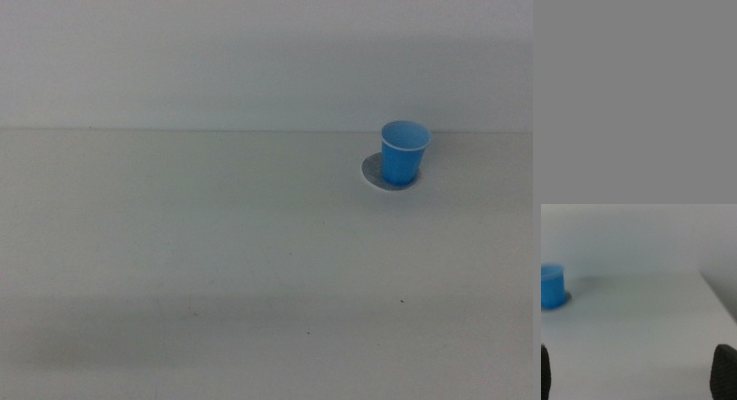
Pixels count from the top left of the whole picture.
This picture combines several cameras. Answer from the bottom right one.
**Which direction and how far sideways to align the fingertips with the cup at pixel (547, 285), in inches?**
My estimate is 5.5 inches left.

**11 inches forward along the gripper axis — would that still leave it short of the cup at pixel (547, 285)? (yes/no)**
Yes

